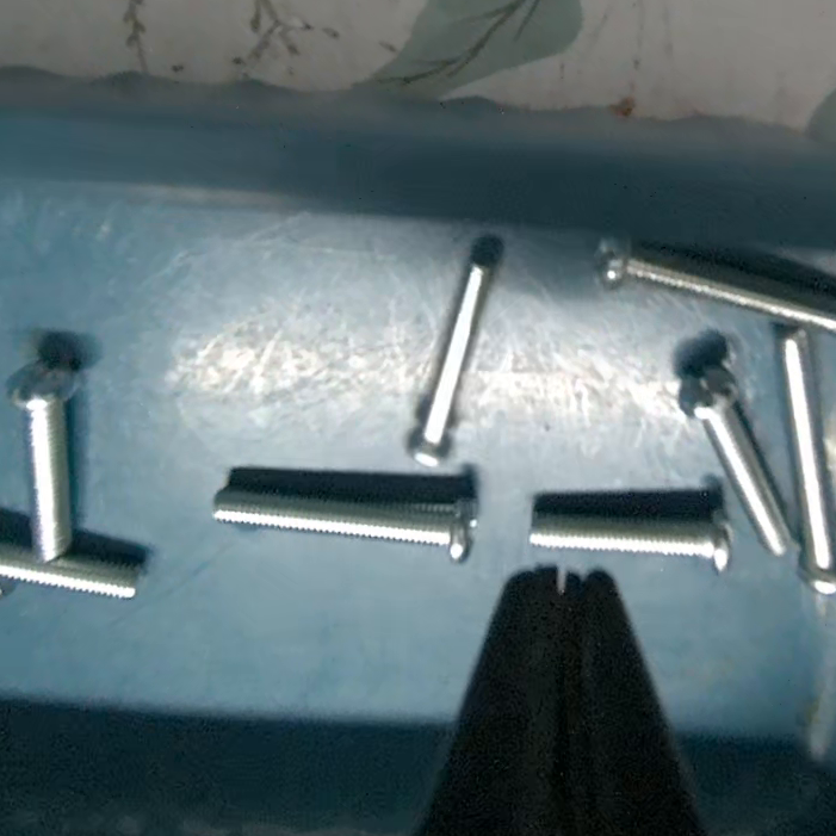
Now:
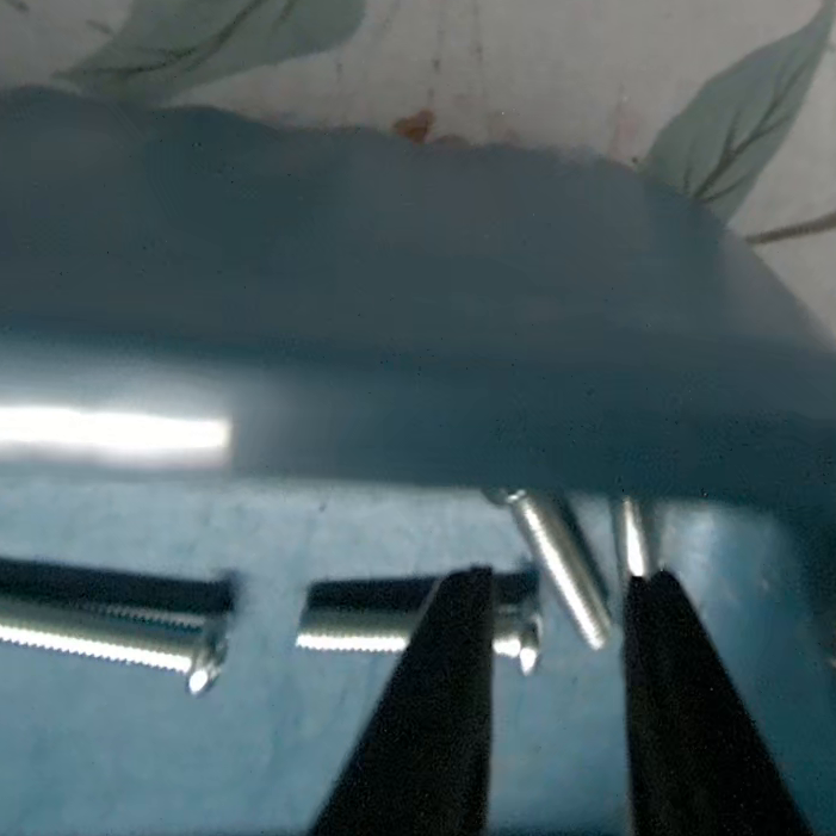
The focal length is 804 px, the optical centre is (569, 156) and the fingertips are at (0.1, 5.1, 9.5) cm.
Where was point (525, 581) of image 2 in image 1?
[714, 496]
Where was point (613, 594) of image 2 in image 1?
[789, 506]
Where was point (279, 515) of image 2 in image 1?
[514, 431]
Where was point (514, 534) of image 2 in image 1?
[705, 448]
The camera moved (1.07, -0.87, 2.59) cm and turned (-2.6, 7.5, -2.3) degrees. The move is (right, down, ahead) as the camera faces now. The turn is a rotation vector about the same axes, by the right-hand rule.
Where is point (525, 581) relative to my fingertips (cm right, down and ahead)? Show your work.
Match in image 1: (714, 496)
Lens distortion: small
Corrected for the turn = (714, 496) rotated by (2.6, -7.5, 2.3) degrees = (593, 453)
Shift in y = 453 - 581 = -128 px
Pixels from centre = 453 - 156 = 297 px
Depth = (focal length * move down - pixels from centre * move ahead) / shift = (804 * (-0.87) - 297 * 2.59) / (-128) = (-699.48 - 769.23) / (-128) = -1468.71 / (-128) = 11.5 cm
Right of the camera: about -0.6 cm
Down from the camera: about 5.7 cm
Offset = (right, down, depth) - fingertips = (-0.6, 5.7, 11.5) - (0.1, 5.1, 9.5) = (-0.7, 0.6, 2.0) cm
Between the fingers? maybe
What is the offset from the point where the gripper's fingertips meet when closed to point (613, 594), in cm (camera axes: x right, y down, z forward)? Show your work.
Match in image 1: (789, 506)
Lens distortion: small
Corrected for the turn = (789, 506) rotated by (2.6, -7.5, 2.3) degrees = (664, 461)
Shift in y = 461 - 594 = -133 px
Pixels from centre = 461 - 156 = 305 px
Depth = (focal length * move down - pixels from centre * move ahead) / shift = (804 * (-0.87) - 305 * 2.59) / (-133) = (-699.48 - 789.95) / (-133) = -1489.43 / (-133) = 11.2 cm
Right of the camera: about 0.6 cm
Down from the camera: about 5.7 cm
Offset = (right, down, depth) - fingertips = (0.6, 5.7, 11.2) - (0.1, 5.1, 9.5) = (0.5, 0.6, 1.7) cm
Between the fingers? maybe
